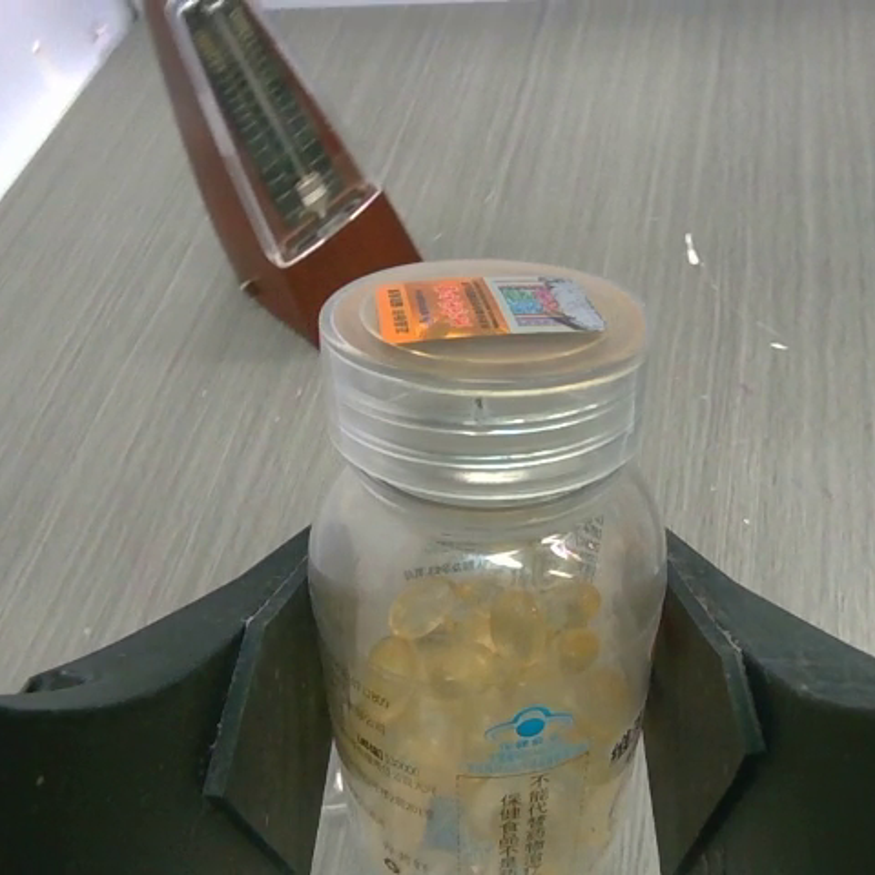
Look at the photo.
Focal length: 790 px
Operator: If we only count the gripper's forward direction, how far is the brown metronome from the fingertips in mm?
Robot: Approximately 300mm
Operator: How far are the tips of the gripper jaws from the bottle at (x=485, y=575) in mm?
Robot: Approximately 56mm
Operator: Work out how far left or right the brown metronome is from the claw. (in mm)
Robot: 104mm to the left
